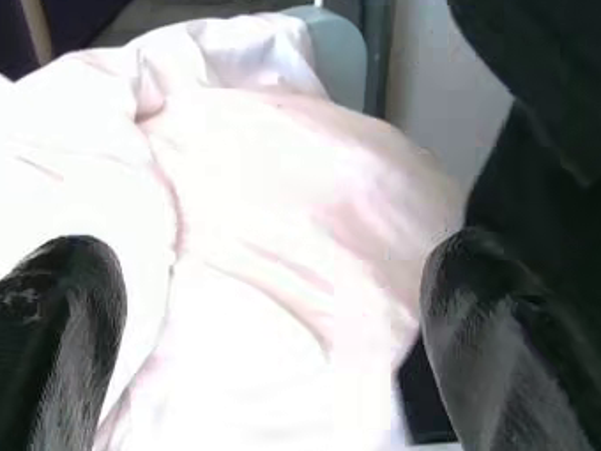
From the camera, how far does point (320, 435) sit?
21.2 centimetres

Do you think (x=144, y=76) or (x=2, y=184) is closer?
(x=2, y=184)

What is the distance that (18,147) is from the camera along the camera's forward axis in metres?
0.286

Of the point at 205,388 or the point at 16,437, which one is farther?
the point at 205,388

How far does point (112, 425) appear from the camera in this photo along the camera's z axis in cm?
20.5

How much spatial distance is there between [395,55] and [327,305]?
669mm

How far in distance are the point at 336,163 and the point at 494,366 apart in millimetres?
231

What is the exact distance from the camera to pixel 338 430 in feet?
0.696

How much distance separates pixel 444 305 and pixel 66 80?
0.265m

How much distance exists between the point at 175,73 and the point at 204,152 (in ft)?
0.261

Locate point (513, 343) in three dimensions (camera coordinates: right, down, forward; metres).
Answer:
(0.022, 0.012, 0.076)

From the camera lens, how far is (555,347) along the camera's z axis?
0.071 m

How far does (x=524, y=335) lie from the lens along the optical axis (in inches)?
2.92

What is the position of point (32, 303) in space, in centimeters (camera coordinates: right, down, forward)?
(-2.8, 0.8, 7.3)

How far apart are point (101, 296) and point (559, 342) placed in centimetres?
5.4

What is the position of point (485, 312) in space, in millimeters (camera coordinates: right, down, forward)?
(21, 10, 83)

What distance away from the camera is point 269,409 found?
0.215m

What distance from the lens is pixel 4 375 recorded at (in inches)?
2.48

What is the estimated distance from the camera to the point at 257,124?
0.323 metres

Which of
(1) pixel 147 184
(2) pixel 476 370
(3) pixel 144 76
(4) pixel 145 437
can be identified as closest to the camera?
(2) pixel 476 370

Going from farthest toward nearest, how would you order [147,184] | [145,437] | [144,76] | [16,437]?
[144,76], [147,184], [145,437], [16,437]

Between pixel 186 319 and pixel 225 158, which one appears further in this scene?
pixel 225 158
